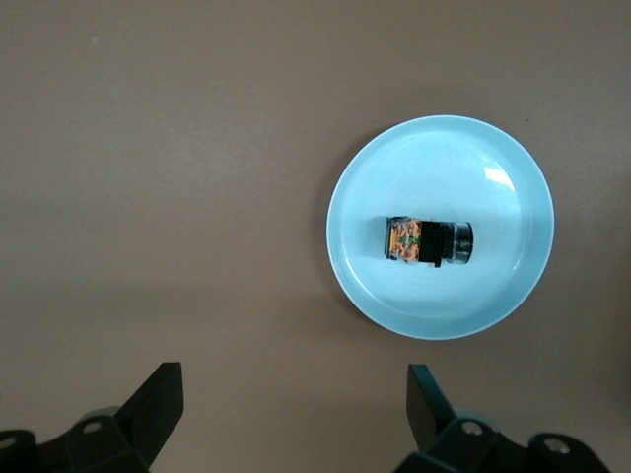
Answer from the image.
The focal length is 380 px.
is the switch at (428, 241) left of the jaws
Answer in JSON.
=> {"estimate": false}
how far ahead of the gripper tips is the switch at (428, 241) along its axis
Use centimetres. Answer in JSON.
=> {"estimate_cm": 14}
